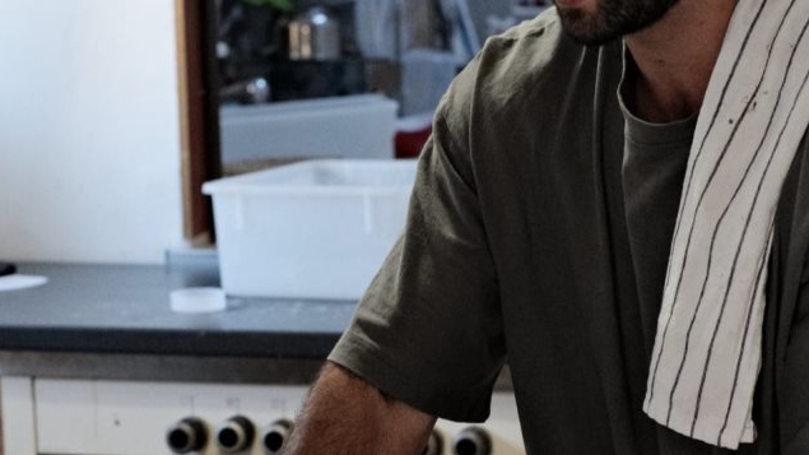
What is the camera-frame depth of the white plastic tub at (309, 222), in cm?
302.7
